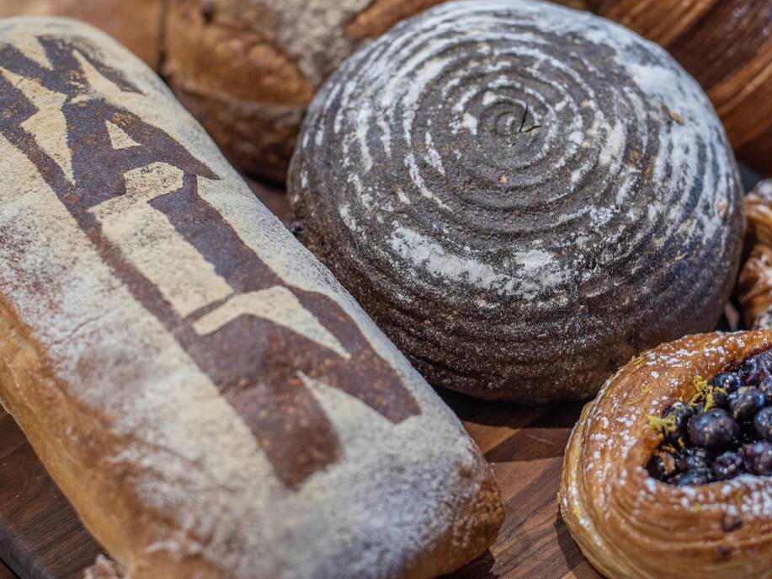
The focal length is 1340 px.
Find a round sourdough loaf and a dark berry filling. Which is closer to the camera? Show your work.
Round sourdough loaf: at (519, 195), depth ≈ 49.3 cm
Dark berry filling: at (749, 423), depth ≈ 44.5 cm
Comparison: 44.5 < 49.3
Answer: dark berry filling
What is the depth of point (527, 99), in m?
0.51
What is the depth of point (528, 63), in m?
0.52
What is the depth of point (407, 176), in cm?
49.8
